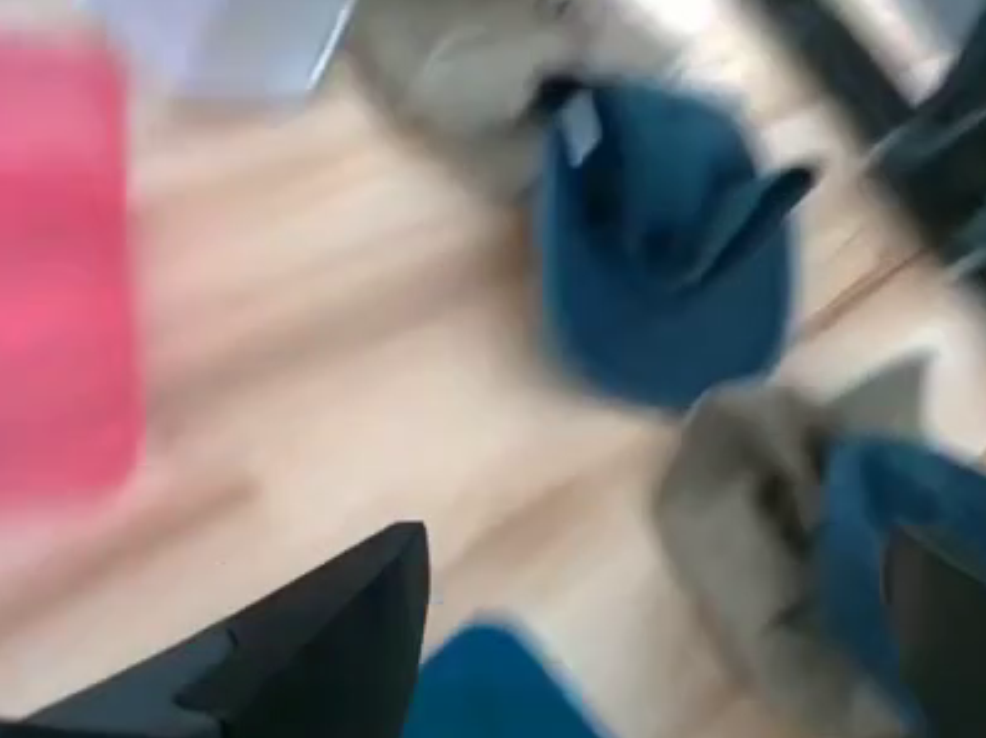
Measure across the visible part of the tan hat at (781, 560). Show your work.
True span ≈ 16.1 cm
Edge pixels: (771, 703), (793, 392)
Apparent span = √((793 - 771)² + (703 - 392)²) = 312 px
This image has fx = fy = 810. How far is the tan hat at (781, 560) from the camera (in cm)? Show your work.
Depth = focal length · true span / apparent span = 810 · 16.1 / 312 = 41.8 cm
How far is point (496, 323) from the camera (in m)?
0.442
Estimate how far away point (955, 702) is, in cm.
9.0
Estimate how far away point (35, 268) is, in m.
0.358
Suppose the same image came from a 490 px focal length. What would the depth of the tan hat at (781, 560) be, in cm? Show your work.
Depth = focal length · true span / apparent span = 490 · 16.1 / 312 = 25.3 cm
